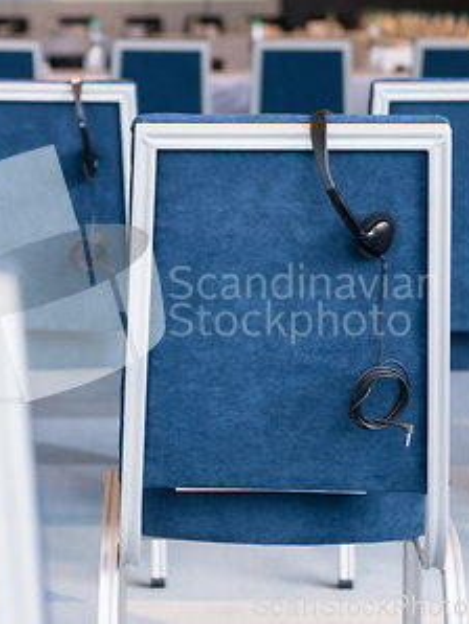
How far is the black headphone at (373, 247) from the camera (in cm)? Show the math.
Edges: (327, 110), (369, 428)
True span across the view ≈ 32.9 cm
Span in the image = √((369 − 327)² + (428 − 110)²) = 321 px
Focal length ≈ 1030 px
Distance = focal length × true span ÷ span in the image = 1030 × 32.9 ÷ 321 = 105.6 cm
